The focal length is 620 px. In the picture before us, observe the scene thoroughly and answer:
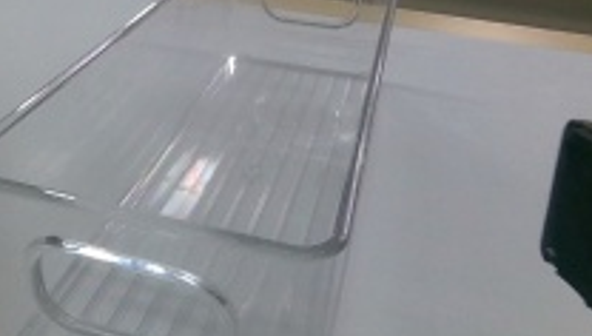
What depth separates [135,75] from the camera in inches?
9.55

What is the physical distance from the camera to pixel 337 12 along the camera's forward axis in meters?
0.387

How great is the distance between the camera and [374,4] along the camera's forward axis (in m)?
0.352

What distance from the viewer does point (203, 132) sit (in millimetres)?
310

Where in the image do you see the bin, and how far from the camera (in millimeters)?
(371, 101), 191 millimeters

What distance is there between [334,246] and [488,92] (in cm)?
27.2

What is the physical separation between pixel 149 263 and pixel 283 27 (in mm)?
259

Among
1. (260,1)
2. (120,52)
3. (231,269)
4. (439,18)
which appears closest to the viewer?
(231,269)

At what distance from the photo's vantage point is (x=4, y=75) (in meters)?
0.342

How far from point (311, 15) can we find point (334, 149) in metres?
0.114

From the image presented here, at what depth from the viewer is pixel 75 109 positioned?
0.647ft

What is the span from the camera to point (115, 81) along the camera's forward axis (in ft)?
0.738

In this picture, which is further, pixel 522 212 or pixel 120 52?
pixel 522 212

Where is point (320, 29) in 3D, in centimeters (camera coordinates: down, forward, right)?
(-8.3, 37.4, 1.4)

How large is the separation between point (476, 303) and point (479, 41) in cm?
25.4

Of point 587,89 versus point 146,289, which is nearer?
point 146,289

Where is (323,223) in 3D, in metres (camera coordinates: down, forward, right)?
(0.022, 0.261, 0.010)

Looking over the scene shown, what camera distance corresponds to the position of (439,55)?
416 mm
